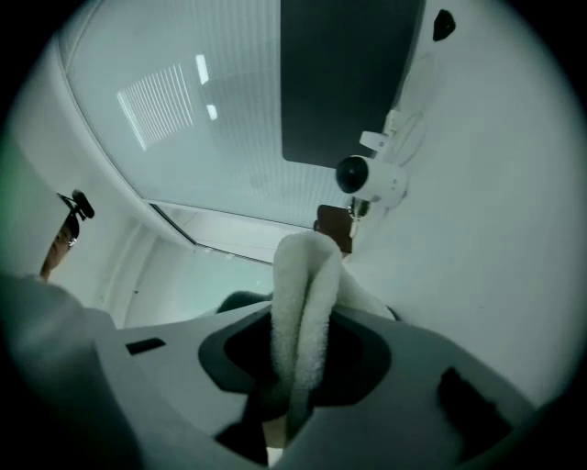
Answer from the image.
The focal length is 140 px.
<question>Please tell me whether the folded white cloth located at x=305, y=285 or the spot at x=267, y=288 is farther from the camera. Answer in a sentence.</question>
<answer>It would be the spot at x=267, y=288.</answer>
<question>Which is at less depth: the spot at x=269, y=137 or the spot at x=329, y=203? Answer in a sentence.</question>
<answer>Pretty sure it's the spot at x=269, y=137.</answer>
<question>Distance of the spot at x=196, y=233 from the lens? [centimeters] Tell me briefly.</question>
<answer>201.8 centimeters.</answer>
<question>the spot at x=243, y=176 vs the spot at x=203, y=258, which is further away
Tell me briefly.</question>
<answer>The spot at x=203, y=258, I'd say.</answer>
